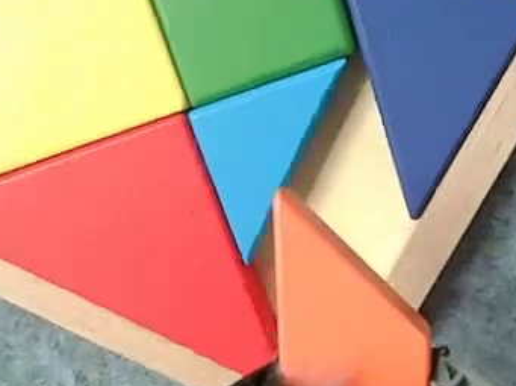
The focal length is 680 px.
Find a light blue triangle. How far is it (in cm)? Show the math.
Pixel: (258, 149)
Endpoints: (194, 109), (295, 160)
Span in pixels = √((295 - 194)² + (160 - 109)²) = 113 px
Actual span ≈ 2.3 cm
Depth = focal length · actual span / span in pixels = 680 · 2.3 / 113 = 13.8 cm
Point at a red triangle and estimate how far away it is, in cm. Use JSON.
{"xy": [112, 245], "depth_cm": 15.1}
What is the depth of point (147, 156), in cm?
14.3
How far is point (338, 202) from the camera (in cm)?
15.0
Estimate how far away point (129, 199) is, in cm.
14.7
